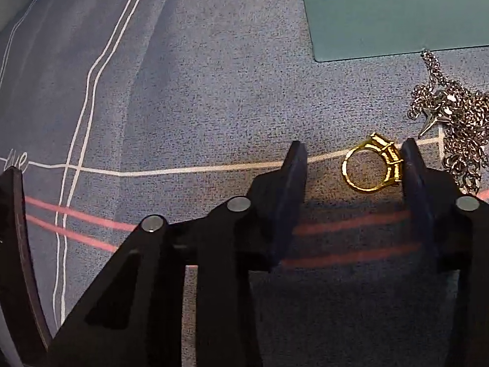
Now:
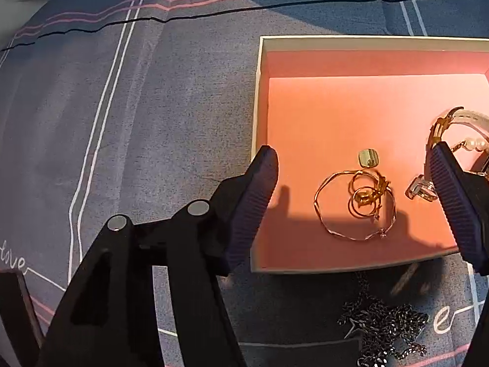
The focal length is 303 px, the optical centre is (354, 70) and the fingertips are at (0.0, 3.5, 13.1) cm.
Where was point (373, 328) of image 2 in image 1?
[453, 121]
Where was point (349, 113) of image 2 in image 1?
out of view
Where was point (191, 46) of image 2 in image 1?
out of view
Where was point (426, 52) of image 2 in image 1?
out of view
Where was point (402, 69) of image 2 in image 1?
out of view
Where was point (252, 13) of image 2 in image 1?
out of view
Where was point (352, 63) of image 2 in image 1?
out of view
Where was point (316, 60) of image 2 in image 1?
out of view
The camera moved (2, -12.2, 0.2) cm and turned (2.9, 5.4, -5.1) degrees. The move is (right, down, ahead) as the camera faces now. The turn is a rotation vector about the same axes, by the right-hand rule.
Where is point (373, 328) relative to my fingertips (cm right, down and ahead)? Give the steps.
Match in image 1: (453, 121)
Lens distortion: too large to triangulate
Depth ≈ 13.4 cm
Right of the camera ≈ 1.1 cm
Down from the camera ≈ 15.7 cm
Offset = (right, down, depth) − fingertips = (1.1, 15.7, 13.4) − (0.0, 3.5, 13.1) = (1.1, 12.2, 0.3) cm
Between the fingers? no
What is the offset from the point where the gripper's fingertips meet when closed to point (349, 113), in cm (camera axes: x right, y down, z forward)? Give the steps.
Match in image 1: out of view, so can't triangulate
Depth ≈ 22.6 cm
Right of the camera = (x − centre x) × depth / focal length = (349 − 354) × 22.6 / 303 = -0.4 cm
Down from the camera = (y − centre y) × depth / focal length = (113 − 70) × 22.6 / 303 = 3.2 cm
Offset = (right, down, depth) − fingertips = (-0.4, 3.2, 22.6) − (0.0, 3.5, 13.1) = (-0.4, -0.3, 9.5) cm
Between the fingers? no
